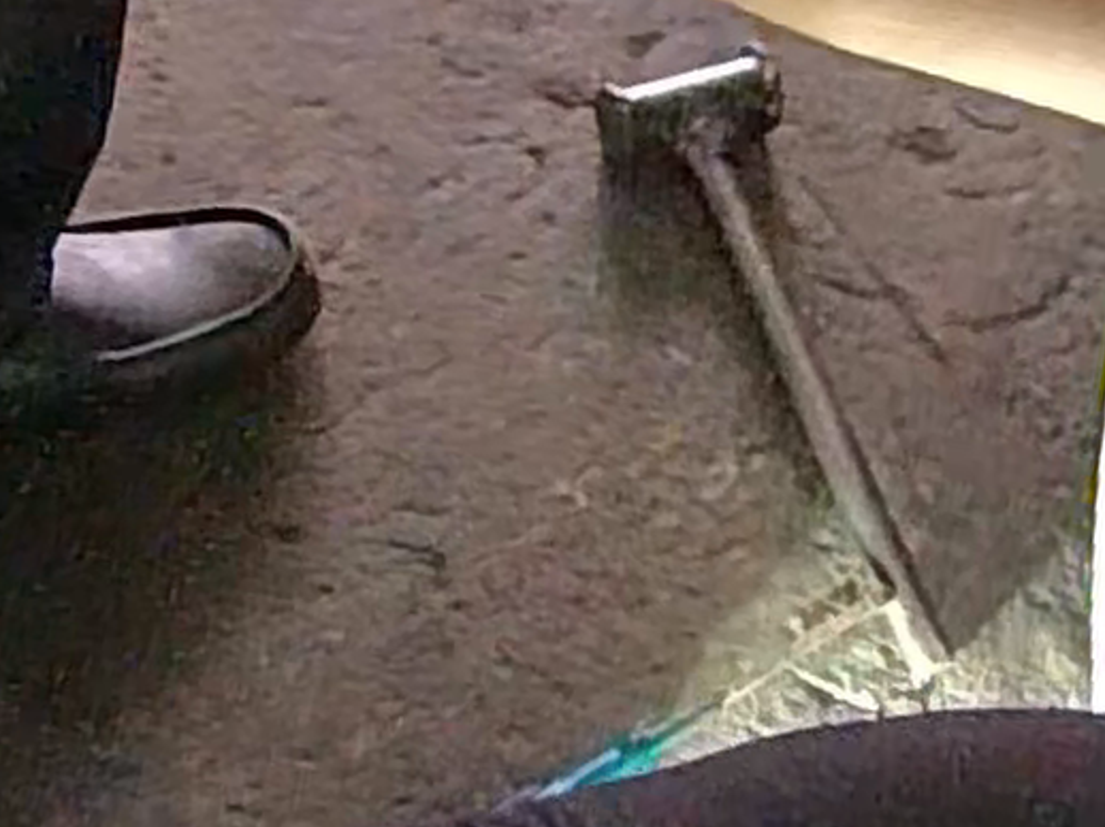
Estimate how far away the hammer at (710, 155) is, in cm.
81.3
